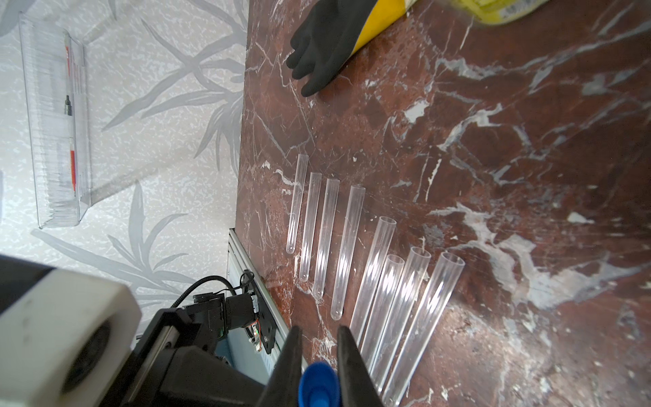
How far is it from the blue stopper located at (x=318, y=384) over to pixel (x=354, y=30)?
Around 25.4 cm
Tell me the distance from the camera to the blue stopper located at (x=318, y=384).
Around 8.1 cm
Determine whether pixel (x=190, y=279) is positioned at a distance of less than 160 cm from the camera. Return a boolean.
True
Pixel (x=359, y=140) to pixel (x=190, y=279), how far?
Around 74.2 cm
